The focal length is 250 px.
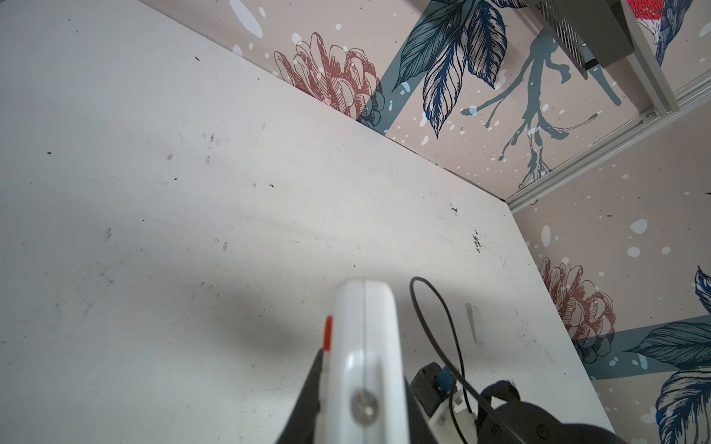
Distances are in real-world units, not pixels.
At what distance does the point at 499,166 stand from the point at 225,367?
2.766ft

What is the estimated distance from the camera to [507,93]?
0.605 m

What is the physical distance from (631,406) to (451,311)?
0.528 m

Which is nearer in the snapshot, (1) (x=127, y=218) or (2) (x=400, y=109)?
(1) (x=127, y=218)

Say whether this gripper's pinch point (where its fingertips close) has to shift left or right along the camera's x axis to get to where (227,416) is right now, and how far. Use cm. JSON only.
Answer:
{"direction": "left", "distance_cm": 10.8}

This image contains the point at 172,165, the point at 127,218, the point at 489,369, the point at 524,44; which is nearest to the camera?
the point at 127,218

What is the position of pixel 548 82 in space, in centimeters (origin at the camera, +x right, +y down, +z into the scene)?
(46.0, -29.6, 59.0)

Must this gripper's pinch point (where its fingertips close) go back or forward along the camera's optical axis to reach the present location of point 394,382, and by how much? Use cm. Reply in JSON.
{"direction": "back", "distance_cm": 4.5}

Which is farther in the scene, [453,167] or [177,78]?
[453,167]

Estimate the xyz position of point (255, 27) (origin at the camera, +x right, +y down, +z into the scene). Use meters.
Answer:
(-0.183, -0.329, 0.464)

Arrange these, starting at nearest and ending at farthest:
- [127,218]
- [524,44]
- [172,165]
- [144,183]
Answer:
1. [127,218]
2. [144,183]
3. [172,165]
4. [524,44]

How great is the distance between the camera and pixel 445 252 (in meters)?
0.515

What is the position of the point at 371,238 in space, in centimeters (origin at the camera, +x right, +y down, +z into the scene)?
(3.0, 3.3, 41.9)

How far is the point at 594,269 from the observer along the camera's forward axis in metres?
0.671

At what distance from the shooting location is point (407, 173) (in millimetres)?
591

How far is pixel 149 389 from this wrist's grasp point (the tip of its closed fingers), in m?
0.207

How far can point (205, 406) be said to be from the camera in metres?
0.210

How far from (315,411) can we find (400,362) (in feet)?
0.099

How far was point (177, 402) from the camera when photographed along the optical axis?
7.98 inches

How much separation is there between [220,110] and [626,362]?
981mm

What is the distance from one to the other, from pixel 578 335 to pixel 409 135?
0.674 meters

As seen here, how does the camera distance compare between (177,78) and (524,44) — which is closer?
(177,78)

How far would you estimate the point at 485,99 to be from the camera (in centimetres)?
61.6

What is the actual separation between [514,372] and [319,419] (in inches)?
21.03

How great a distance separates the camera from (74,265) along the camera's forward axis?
0.209 meters

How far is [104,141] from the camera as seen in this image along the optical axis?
26.8 cm

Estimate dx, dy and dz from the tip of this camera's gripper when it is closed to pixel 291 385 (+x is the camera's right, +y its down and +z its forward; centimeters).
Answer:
(-6.2, 10.8, 15.8)
